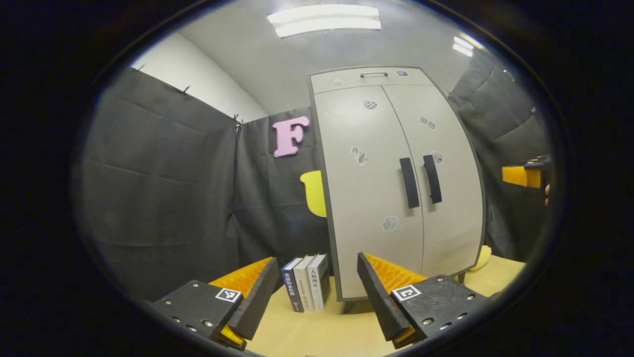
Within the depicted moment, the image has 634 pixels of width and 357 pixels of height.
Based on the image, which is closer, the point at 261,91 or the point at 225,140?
the point at 225,140

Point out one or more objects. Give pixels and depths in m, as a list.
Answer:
- light grey double-door shoe cabinet (376,208): 0.398 m

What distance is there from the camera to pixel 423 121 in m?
0.387

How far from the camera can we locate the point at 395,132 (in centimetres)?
41.1

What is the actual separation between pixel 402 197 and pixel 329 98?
43.7 cm

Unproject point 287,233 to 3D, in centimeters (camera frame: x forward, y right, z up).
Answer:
(95.4, -18.8, -38.5)

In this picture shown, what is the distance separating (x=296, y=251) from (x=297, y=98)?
7.898 ft

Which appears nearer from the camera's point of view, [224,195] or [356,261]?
[356,261]

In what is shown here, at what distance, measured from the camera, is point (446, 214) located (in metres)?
0.333

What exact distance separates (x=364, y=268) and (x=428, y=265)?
425mm

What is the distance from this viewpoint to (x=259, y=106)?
7.167 feet

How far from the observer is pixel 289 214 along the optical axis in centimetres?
97.3

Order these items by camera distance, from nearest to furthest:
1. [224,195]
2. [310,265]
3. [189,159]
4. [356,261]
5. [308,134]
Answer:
[356,261]
[310,265]
[189,159]
[224,195]
[308,134]

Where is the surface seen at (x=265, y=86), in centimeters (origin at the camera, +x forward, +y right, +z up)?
(183.4, -74.0, 155.2)

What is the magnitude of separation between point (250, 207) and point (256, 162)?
36.0cm

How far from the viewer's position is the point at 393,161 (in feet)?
1.323

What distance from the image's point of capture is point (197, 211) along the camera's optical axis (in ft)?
2.182

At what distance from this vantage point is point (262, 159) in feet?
3.488
